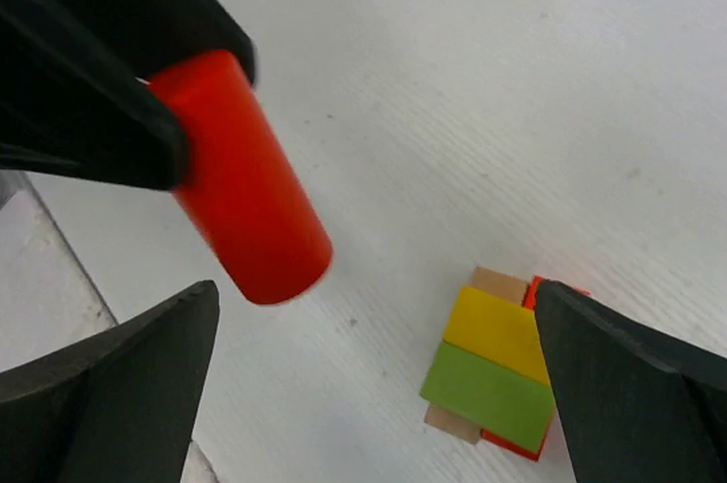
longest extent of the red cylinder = 0.049 m
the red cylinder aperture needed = 0.022 m
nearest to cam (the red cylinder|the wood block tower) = The red cylinder
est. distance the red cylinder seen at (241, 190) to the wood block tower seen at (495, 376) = 0.143 m
